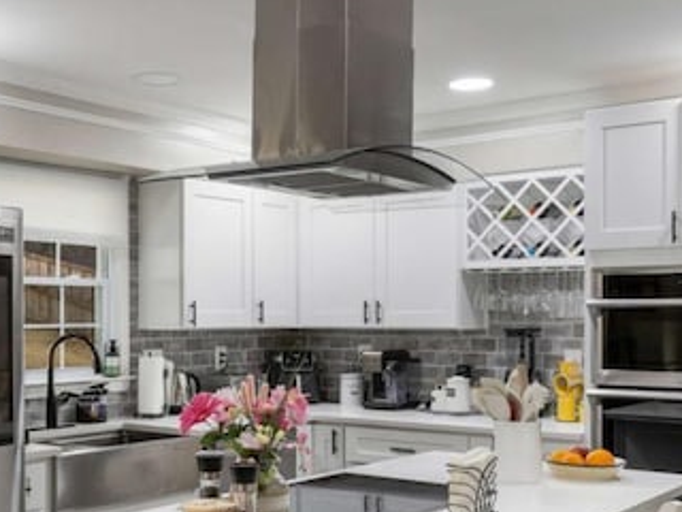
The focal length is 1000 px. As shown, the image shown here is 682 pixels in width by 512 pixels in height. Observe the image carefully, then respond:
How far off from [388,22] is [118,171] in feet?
8.35

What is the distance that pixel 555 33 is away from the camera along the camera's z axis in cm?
387

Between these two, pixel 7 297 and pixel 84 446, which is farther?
pixel 84 446

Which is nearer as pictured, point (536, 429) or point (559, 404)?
point (536, 429)

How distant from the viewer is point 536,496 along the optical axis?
2805 millimetres

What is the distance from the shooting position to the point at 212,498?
7.08ft

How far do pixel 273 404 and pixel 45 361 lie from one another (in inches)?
111

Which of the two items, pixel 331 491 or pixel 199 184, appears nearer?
pixel 331 491

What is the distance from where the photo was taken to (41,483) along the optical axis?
3735 mm

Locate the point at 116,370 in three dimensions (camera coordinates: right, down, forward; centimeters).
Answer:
(-113, 57, 491)

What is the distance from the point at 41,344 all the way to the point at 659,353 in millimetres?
2803

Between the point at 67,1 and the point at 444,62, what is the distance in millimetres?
1625

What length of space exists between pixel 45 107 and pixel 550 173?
7.88 ft

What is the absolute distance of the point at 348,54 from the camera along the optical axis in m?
2.68

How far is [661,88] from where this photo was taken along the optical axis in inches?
179

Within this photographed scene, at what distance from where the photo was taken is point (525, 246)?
497 cm

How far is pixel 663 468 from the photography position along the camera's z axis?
13.7 ft

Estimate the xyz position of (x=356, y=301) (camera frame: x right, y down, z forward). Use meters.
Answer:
(0.08, 0.25, 5.48)

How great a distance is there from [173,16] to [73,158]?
1.33 meters

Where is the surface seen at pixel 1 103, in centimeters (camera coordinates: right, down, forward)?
(-145, -65, 420)

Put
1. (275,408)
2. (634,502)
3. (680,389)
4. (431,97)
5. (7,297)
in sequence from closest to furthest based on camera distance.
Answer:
(275,408)
(634,502)
(7,297)
(680,389)
(431,97)

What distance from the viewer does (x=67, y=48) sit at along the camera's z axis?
3.90 meters

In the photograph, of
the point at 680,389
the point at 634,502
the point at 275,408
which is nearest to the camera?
the point at 275,408
